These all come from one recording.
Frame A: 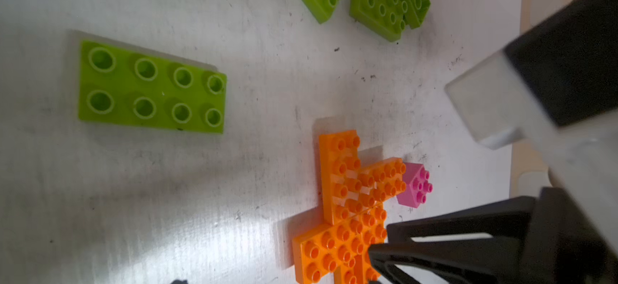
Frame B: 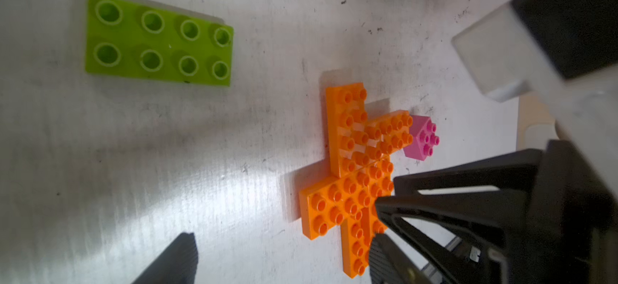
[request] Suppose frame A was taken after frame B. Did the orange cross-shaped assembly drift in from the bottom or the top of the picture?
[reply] the top
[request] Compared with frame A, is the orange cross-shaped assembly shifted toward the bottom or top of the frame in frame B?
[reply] top
